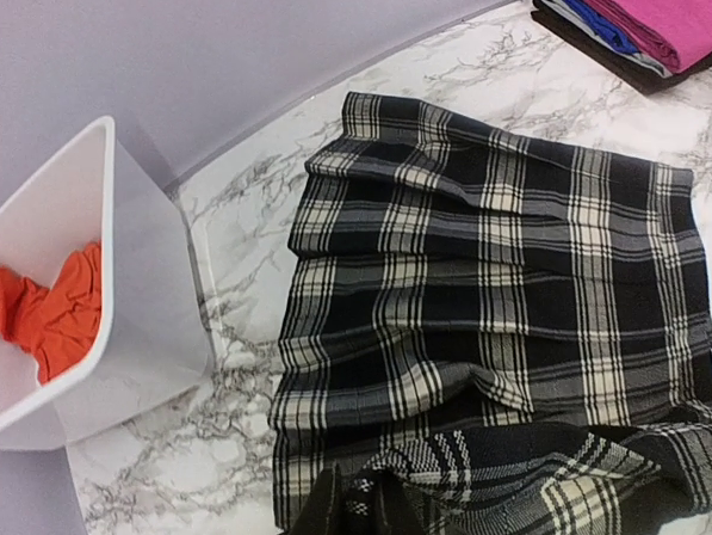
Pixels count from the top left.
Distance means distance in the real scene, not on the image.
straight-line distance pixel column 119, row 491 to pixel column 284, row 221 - 14.3 in.
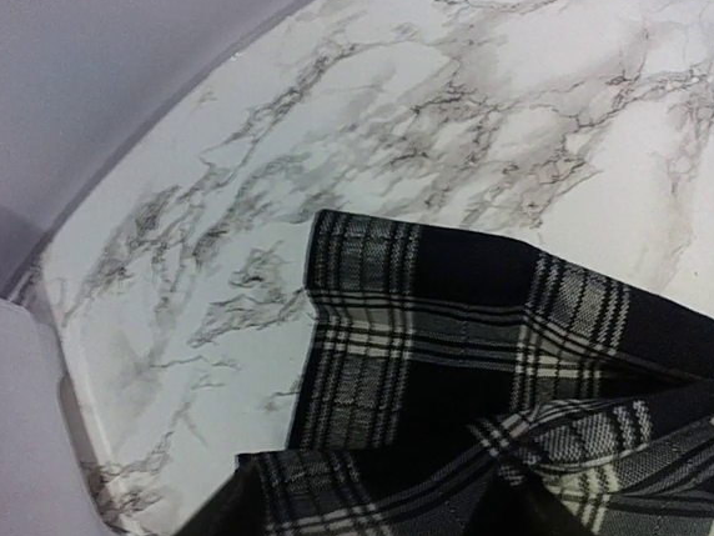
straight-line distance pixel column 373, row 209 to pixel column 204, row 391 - 5.1 in.
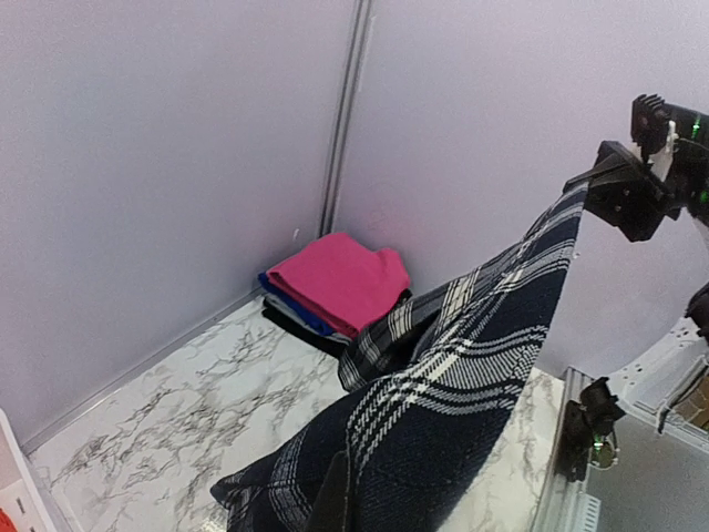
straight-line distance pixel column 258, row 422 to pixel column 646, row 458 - 31.7 in.
